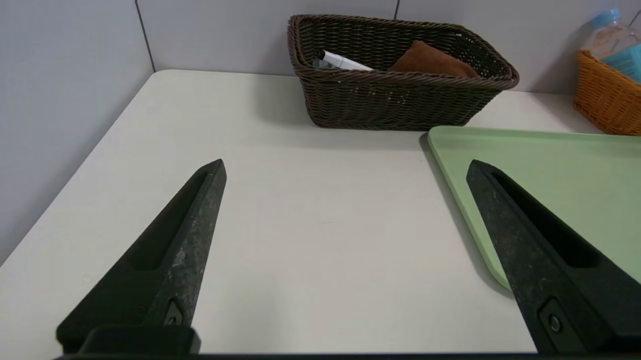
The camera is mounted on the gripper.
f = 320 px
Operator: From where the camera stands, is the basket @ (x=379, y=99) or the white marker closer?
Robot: the basket
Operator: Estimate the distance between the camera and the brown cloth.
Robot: 18.8 inches
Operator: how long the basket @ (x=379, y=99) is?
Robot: 11.1 inches
